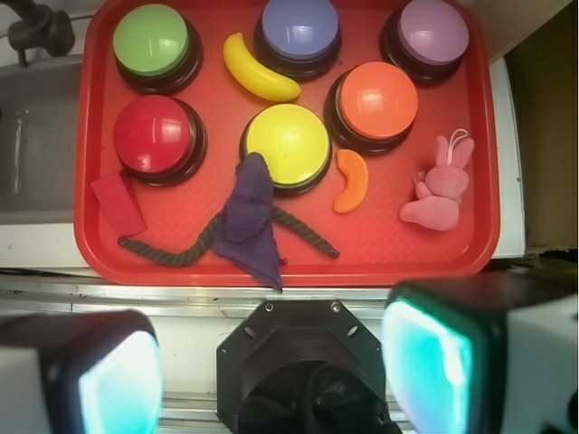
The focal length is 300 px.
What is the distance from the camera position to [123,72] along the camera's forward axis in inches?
11.03

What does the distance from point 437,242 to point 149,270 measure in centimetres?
28.3

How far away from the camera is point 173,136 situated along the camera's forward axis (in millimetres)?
260

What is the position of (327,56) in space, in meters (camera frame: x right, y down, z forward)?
(0.051, -0.160, 0.283)

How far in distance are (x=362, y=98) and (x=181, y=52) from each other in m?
0.171

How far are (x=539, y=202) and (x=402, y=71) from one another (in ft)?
0.675

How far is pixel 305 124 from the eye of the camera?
26.2 centimetres

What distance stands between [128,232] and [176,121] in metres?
0.116

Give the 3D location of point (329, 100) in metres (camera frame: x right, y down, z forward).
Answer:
(0.052, -0.115, 0.281)

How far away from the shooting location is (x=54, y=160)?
0.296m

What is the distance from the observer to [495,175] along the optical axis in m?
0.286

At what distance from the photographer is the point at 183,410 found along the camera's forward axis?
0.277 m

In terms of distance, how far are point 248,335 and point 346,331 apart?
0.295 ft

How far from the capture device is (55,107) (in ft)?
0.985

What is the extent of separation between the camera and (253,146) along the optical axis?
262mm

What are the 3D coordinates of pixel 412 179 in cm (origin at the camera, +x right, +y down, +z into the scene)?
(13.7, -4.2, 29.6)

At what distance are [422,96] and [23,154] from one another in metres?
0.425

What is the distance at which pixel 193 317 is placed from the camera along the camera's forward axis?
0.929 feet
